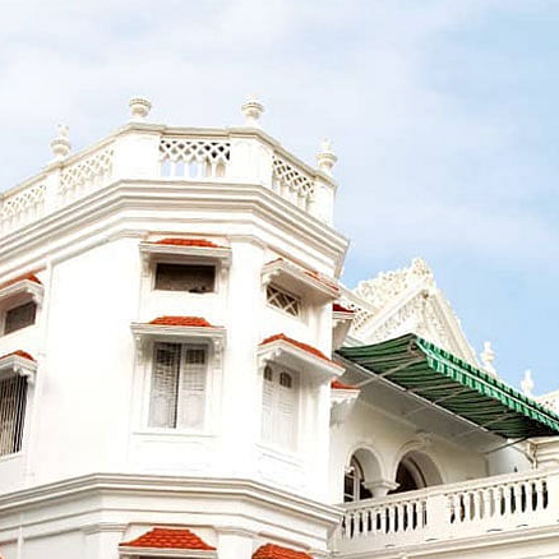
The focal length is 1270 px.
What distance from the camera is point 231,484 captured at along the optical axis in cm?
1666

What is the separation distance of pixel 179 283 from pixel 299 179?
2.69 meters

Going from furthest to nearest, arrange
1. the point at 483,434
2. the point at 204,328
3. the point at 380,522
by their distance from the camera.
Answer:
the point at 483,434, the point at 380,522, the point at 204,328

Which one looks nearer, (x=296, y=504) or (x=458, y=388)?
(x=296, y=504)

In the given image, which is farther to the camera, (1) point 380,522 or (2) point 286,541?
(1) point 380,522

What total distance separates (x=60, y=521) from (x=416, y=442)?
9.40m

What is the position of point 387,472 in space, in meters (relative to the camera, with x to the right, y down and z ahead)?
(2.00, 3.59, 23.61)

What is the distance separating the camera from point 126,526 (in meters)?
16.5

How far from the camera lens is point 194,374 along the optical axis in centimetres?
1761

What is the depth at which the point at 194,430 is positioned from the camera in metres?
17.2

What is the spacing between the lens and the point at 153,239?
17870 mm

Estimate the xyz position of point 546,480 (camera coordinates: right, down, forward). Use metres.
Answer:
(3.93, 2.96, 18.81)

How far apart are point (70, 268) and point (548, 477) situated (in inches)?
302

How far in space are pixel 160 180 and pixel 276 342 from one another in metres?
2.86

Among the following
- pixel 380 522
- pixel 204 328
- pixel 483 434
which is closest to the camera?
pixel 204 328

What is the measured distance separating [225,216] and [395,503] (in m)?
5.88

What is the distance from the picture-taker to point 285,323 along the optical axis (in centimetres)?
1843

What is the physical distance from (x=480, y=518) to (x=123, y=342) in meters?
6.23

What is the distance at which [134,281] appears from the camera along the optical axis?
17.7 m

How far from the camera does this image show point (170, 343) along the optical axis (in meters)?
17.7

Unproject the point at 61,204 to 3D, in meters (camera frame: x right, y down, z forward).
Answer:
(-3.35, -1.14, 19.46)

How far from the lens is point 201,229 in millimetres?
17964

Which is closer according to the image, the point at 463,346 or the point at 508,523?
the point at 508,523
